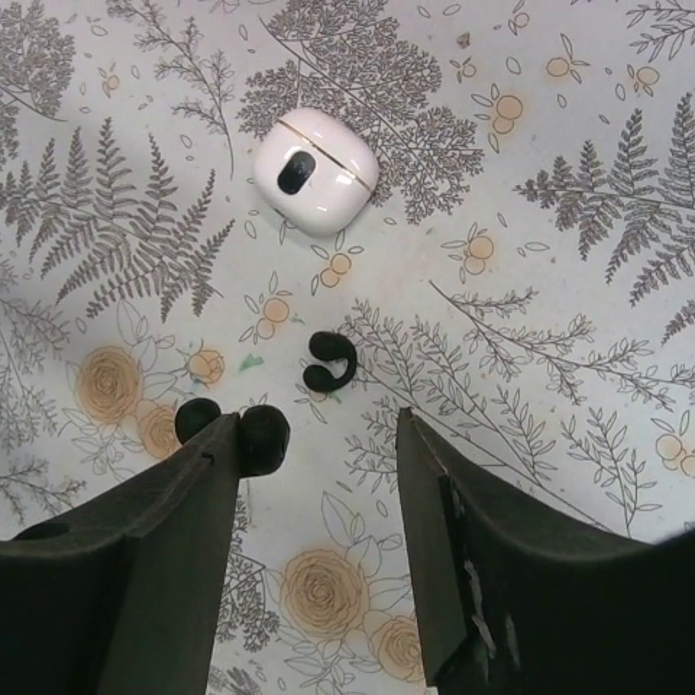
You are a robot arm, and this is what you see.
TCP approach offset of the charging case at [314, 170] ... 13 centimeters
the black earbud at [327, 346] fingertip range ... 10 centimeters
